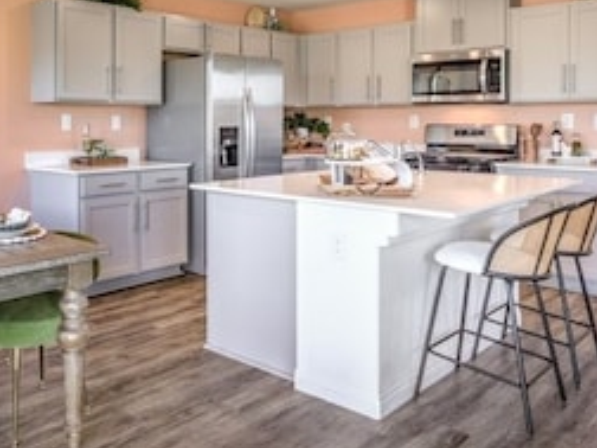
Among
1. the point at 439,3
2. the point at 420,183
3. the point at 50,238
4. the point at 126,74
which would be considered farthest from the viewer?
the point at 439,3

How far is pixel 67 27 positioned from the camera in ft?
13.5

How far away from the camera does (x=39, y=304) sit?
2.34 metres

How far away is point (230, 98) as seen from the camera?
503 cm

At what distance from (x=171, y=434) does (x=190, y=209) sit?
8.69 feet

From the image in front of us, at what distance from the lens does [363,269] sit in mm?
2859

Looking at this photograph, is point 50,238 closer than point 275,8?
Yes

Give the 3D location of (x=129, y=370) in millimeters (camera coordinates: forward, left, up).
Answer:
(3119, 858, -718)

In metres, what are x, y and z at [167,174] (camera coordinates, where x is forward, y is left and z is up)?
(4.71, 1.02, 0.39)

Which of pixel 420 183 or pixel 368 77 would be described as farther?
pixel 368 77

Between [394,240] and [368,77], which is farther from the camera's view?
[368,77]

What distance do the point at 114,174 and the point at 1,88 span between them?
3.38ft

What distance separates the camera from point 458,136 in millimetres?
5780

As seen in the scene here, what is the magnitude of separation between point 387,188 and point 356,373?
833 mm

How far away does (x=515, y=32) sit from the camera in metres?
5.31

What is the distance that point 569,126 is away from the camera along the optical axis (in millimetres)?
5557

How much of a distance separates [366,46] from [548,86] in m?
1.55

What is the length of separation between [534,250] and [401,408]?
883 millimetres

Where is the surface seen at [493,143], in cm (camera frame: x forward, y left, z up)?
(558, -150, 70)

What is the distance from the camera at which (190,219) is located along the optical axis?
502cm

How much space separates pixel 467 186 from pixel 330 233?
1006mm

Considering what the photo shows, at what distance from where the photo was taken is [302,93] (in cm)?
644

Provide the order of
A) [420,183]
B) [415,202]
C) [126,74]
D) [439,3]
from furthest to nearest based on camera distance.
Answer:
1. [439,3]
2. [126,74]
3. [420,183]
4. [415,202]
